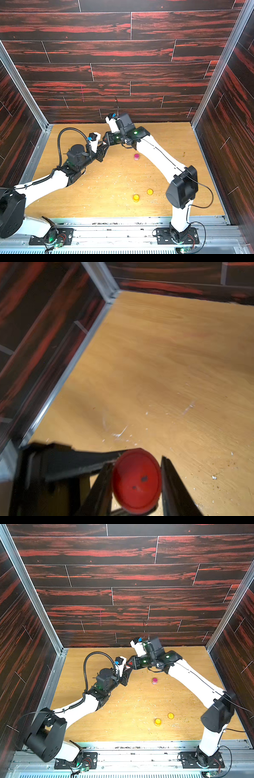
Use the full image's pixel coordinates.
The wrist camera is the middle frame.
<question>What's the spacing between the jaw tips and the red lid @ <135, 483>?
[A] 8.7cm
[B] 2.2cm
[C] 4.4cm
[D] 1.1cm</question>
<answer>[D]</answer>
